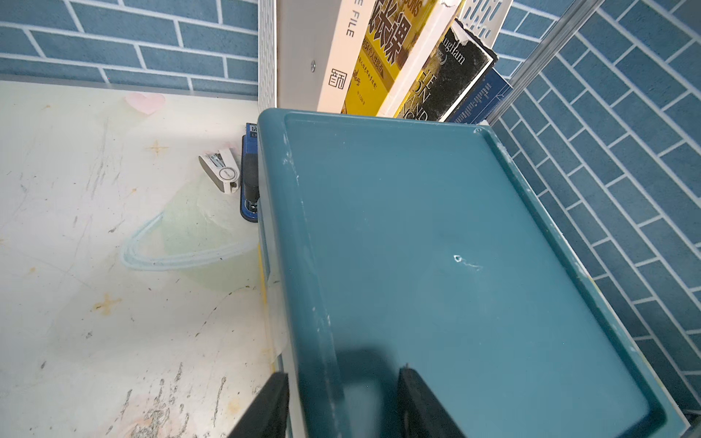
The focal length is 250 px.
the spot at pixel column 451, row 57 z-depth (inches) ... 13
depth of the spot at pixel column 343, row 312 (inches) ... 4
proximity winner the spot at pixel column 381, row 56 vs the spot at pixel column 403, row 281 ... spot at pixel column 403, row 281
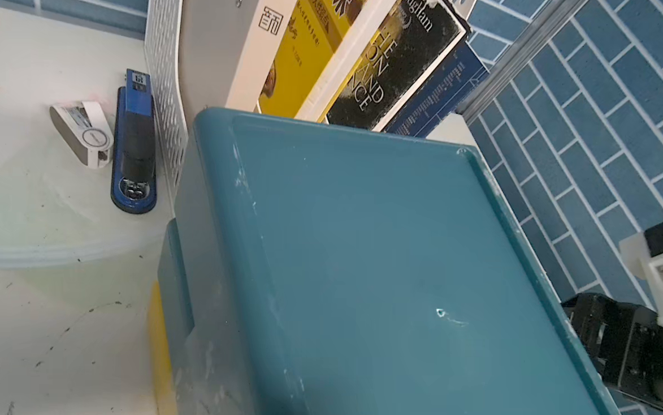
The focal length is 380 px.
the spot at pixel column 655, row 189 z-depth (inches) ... 24
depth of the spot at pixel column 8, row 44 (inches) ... 16
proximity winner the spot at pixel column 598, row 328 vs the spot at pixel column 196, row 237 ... spot at pixel column 196, row 237
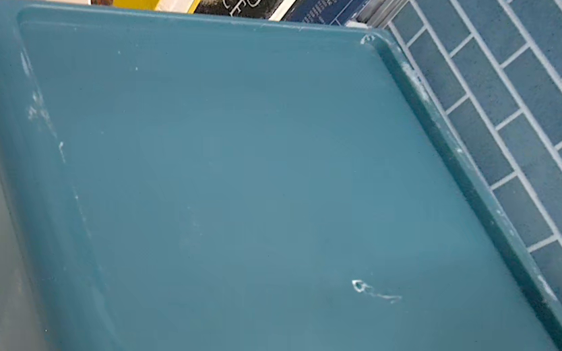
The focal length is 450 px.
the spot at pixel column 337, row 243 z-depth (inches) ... 6
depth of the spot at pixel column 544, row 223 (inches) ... 28
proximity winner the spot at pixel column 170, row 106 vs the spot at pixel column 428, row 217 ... spot at pixel column 170, row 106
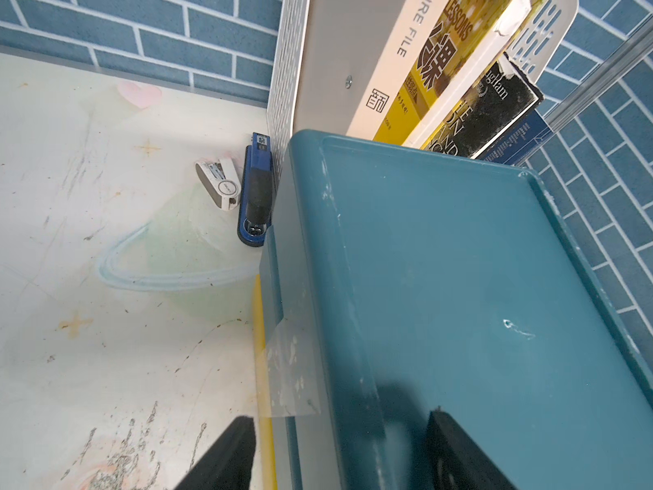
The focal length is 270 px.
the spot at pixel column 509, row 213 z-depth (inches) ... 7
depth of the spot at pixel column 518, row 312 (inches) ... 5
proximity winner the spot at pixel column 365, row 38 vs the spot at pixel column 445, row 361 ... spot at pixel column 445, row 361
